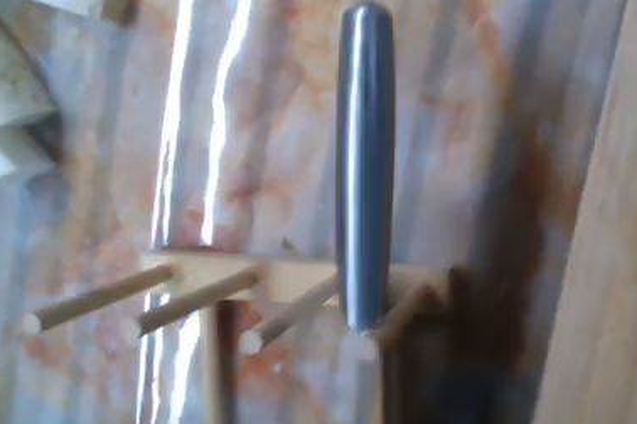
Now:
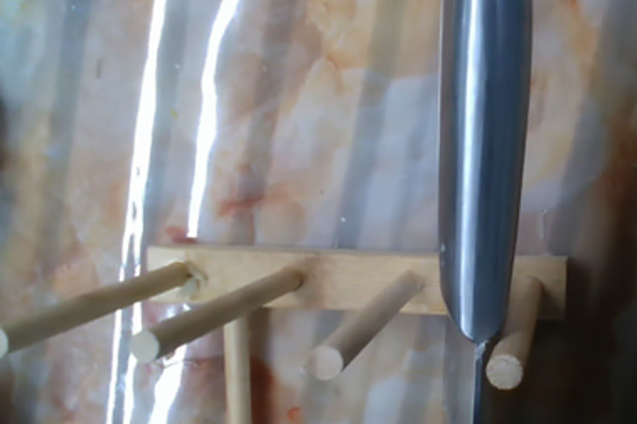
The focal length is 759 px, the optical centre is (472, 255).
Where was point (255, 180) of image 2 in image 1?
[254, 176]
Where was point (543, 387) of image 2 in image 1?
[472, 336]
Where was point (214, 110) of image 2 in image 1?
[223, 122]
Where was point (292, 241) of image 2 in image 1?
[280, 224]
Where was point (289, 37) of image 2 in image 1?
[279, 68]
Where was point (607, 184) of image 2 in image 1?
[519, 182]
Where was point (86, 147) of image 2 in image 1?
[125, 149]
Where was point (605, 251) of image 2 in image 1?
[518, 233]
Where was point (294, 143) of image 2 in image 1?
[284, 149]
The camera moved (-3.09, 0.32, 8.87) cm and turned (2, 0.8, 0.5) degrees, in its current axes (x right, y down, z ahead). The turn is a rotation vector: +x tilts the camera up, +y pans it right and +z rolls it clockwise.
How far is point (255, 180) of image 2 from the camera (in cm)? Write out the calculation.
Same point in image 1: (254, 176)
Lens distortion: small
Corrected for the turn = (254, 176) rotated by (-2, -0.8, -0.5) degrees = (243, 204)
Shift in y = 204 - 180 = 24 px
Pixels from centre = 204 - 255 = -51 px
Depth = (focal length * move down - pixels from centre * move ahead) / shift = (759 * 0.32 - (-51) * 8.87) / 24 = (242.88 - (-452.37)) / 24 = 695.25 / 24 = 29.0 cm
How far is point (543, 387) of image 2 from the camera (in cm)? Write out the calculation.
Same point in image 1: (472, 336)
Lens distortion: small
Corrected for the turn = (472, 336) rotated by (-2, -0.8, -0.5) degrees = (462, 363)
Shift in x = 462 - 543 = -81 px
Pixels from centre = 462 - 472 = -10 px
Depth = (focal length * move right - pixels from centre * move ahead) / shift = (759 * (-3.09) - (-10) * 8.87) / (-81) = (-2345.31 - (-88.7)) / (-81) = -2256.61 / (-81) = 27.9 cm
